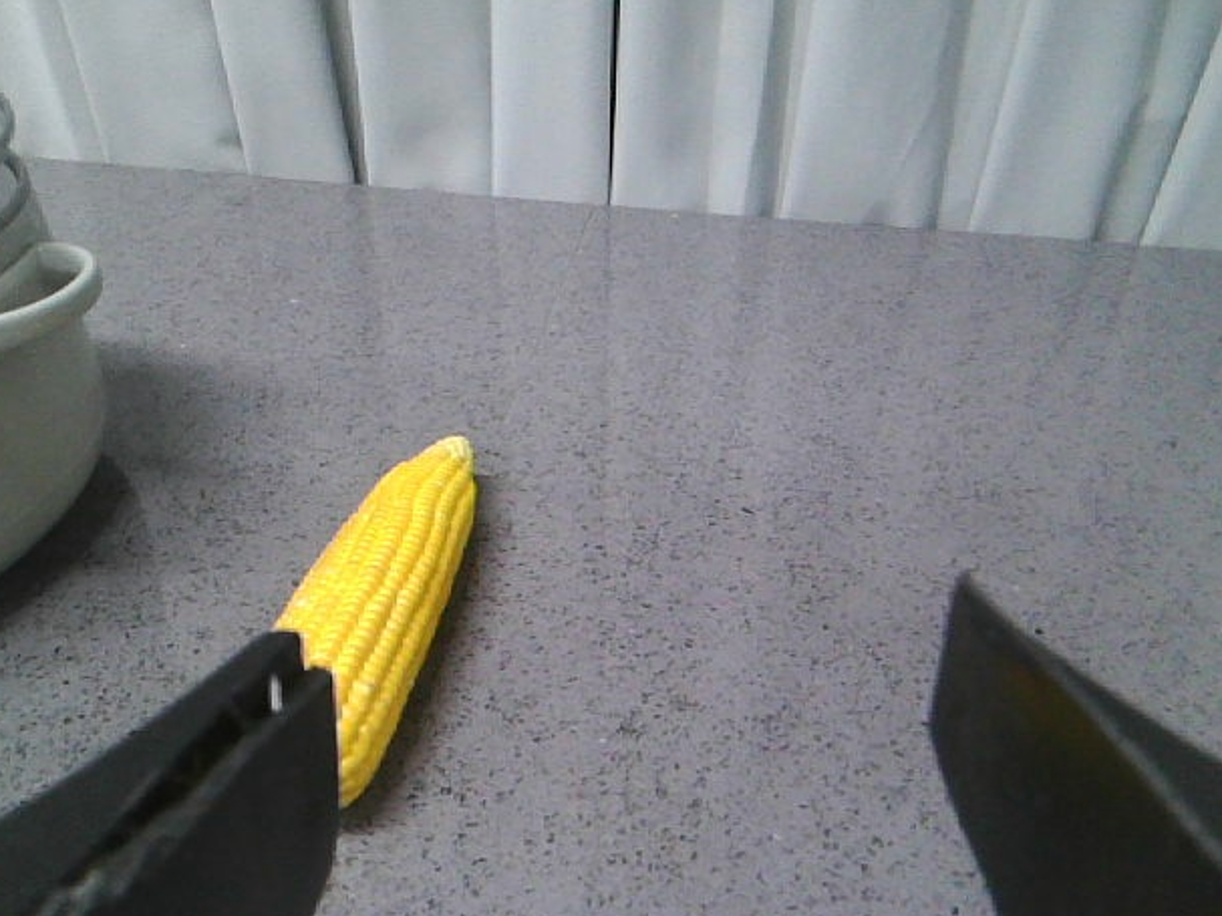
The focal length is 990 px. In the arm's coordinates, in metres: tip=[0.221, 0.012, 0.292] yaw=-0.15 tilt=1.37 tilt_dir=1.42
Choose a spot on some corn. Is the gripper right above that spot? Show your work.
Corn: at (385, 596)
Going straight down, the gripper lands: below the picture
Error right in the picture ≈ -0.080 m
Error up in the picture ≈ 0.169 m
Picture right, in the arm's axes = (cos(yaw), sin(yaw)) = (cos(-0.15), sin(-0.15)) = (0.989, -0.149)
Picture up, in the arm's axes = (-sin(yaw), cos(yaw)) = (0.149, 0.989)
Move = error right × picture right + error up × picture up = -0.080 × (0.989, -0.149) + 0.169 × (0.149, 0.989) = (-0.054, 0.179) m
Target = tip + move = (0.221, 0.012) + (-0.054, 0.179) = (0.167, 0.191) m
Length of the move = √((-0.054)² + 0.179²) = 0.187 m
Lined up (within 0.02 m)? 0.187 ≥ 0.02, so no
